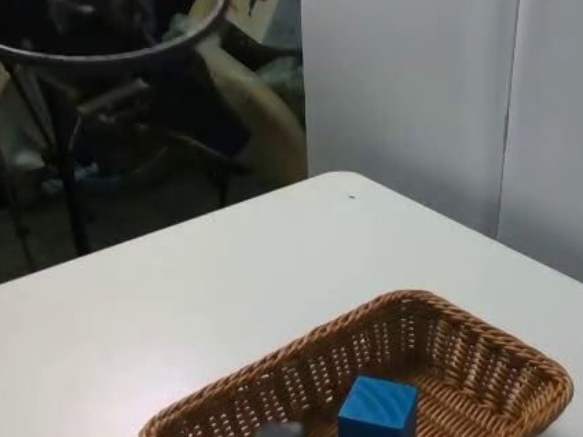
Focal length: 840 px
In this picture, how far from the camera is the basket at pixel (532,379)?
approx. 650 mm
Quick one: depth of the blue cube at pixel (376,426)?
approx. 595 mm
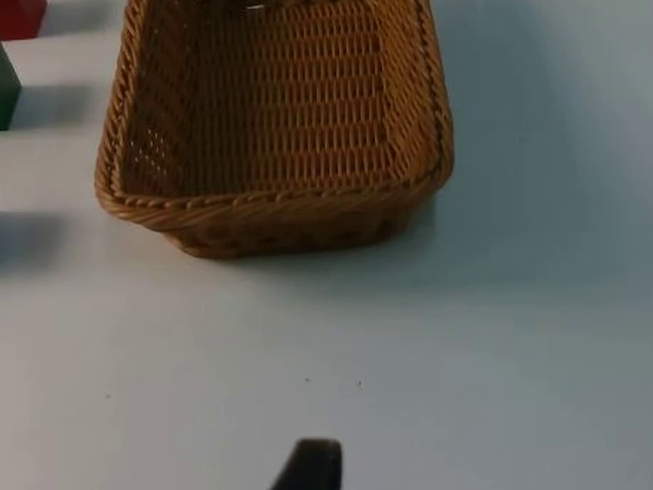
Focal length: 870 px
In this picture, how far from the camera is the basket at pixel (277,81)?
approx. 615 mm
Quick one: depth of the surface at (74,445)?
approx. 444 mm
